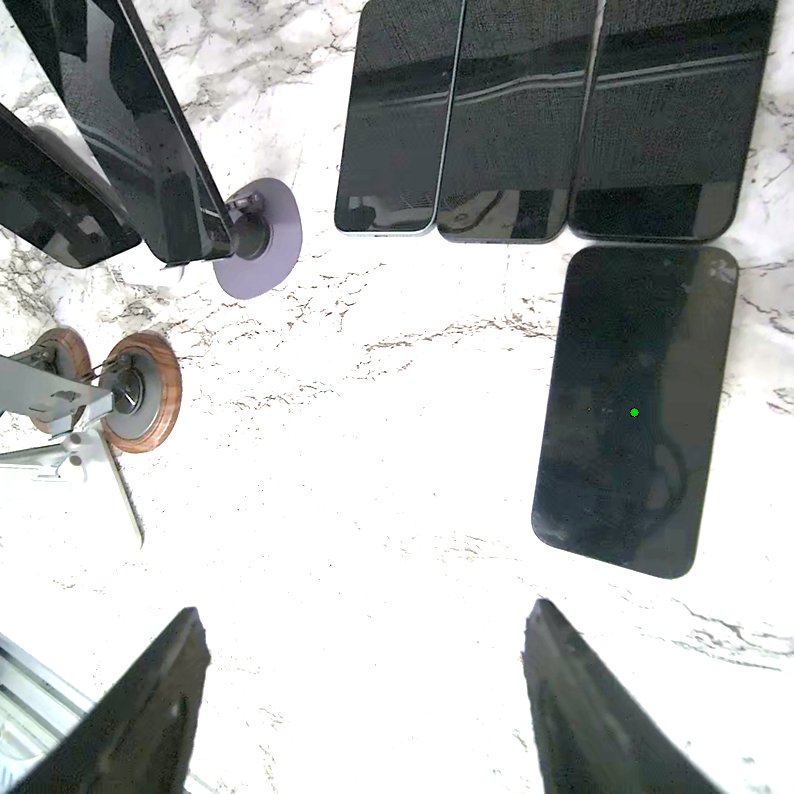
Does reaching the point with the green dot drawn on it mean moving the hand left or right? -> right
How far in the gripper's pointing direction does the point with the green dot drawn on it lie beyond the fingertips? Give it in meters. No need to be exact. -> 0.13 m
